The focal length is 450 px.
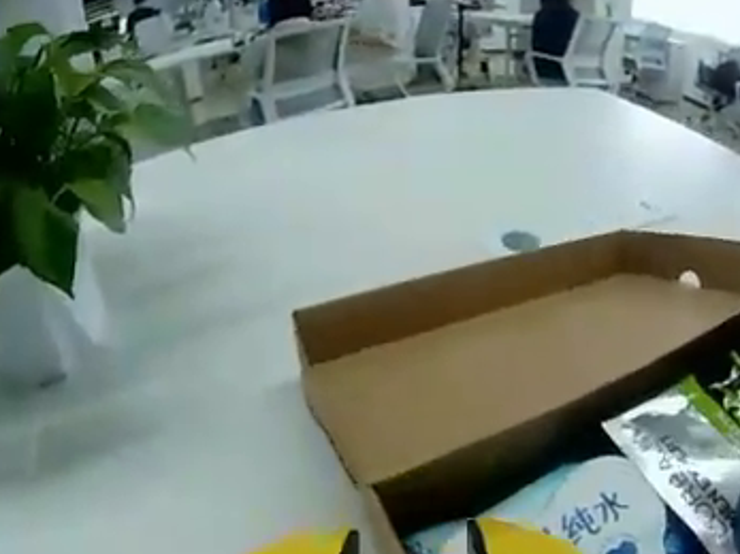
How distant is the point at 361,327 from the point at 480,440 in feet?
0.50

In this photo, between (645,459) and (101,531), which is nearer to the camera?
(645,459)

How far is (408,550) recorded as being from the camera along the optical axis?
0.571 feet

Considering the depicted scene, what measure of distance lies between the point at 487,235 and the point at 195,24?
227.79 inches

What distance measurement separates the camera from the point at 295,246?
474mm

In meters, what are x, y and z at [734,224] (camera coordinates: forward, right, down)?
(0.465, 0.488, -0.089)

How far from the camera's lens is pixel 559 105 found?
86.7cm

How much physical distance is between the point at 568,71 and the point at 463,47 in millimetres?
1420

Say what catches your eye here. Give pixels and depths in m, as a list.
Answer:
- packs (702, 471): 0.162 m

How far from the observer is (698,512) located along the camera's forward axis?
0.478 feet

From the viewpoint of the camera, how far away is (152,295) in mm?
434

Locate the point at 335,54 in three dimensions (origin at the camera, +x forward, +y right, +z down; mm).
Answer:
(2046, -180, -1105)

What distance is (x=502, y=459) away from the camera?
185 mm

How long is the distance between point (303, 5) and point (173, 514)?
209.4cm

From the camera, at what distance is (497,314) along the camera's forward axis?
33.4 cm

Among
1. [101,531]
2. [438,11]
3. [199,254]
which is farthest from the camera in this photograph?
[438,11]

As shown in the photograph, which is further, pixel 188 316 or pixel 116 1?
pixel 116 1

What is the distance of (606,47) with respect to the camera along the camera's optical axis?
2585 mm
